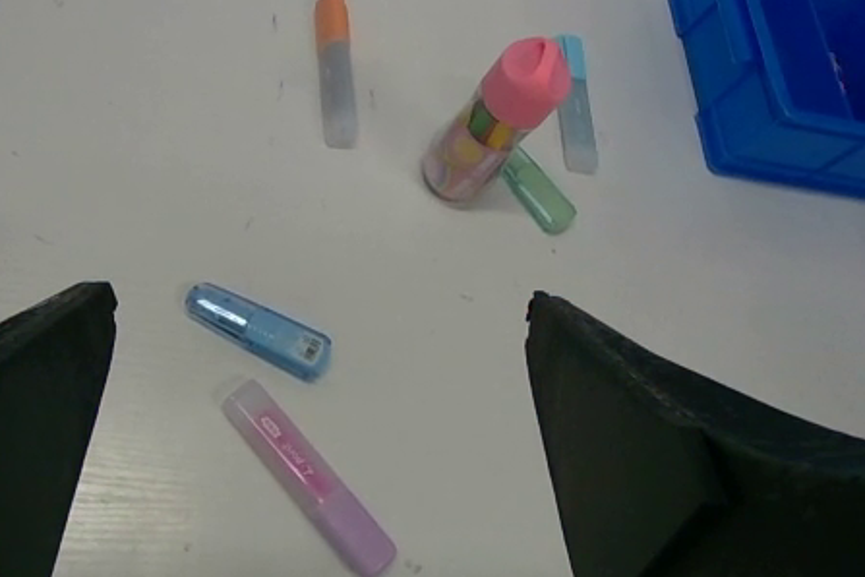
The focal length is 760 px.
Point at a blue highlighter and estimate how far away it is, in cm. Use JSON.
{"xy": [293, 347], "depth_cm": 41.9}
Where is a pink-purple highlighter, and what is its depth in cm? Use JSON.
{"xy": [328, 502], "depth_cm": 38.6}
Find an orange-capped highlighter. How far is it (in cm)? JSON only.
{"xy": [339, 121], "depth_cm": 49.5}
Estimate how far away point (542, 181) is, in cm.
52.0
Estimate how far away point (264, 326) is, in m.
0.420
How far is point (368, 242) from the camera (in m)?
0.474
